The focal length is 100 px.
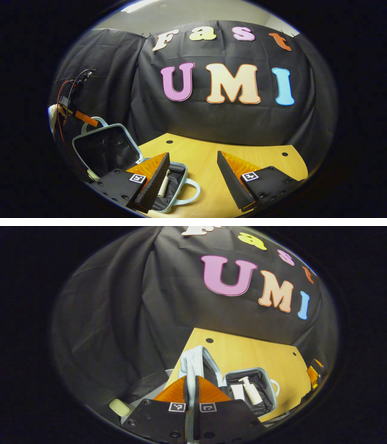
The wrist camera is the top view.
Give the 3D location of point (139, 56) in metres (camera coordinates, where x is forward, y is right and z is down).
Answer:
(0.812, -0.639, -0.719)

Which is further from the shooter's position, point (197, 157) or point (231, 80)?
point (231, 80)

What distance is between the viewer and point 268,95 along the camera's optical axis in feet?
1.632

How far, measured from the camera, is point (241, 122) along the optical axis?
60.4 cm

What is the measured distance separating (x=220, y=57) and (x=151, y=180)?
77.4 cm

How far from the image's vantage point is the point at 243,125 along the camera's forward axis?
0.601m

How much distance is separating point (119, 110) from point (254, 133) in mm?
1190

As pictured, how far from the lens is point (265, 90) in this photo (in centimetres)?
50.7

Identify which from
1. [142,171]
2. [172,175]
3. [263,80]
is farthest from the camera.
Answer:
[263,80]

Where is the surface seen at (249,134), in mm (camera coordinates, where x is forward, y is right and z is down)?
(595, 394, 190)

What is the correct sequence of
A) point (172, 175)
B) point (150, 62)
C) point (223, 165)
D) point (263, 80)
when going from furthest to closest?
point (150, 62), point (263, 80), point (172, 175), point (223, 165)

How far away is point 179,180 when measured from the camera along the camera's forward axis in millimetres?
297

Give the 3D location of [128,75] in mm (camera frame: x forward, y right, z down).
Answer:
(763, -686, -415)

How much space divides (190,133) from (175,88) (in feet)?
1.399

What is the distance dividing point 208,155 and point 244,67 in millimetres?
716

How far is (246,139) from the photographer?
0.609 meters

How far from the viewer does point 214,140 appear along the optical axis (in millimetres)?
709

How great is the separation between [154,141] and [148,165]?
0.689 metres

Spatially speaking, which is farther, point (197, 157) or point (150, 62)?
point (150, 62)

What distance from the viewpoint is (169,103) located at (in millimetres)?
773

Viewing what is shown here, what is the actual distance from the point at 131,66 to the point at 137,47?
0.324m

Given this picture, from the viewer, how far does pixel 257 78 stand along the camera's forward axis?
1.711 ft

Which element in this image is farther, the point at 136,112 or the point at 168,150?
the point at 136,112
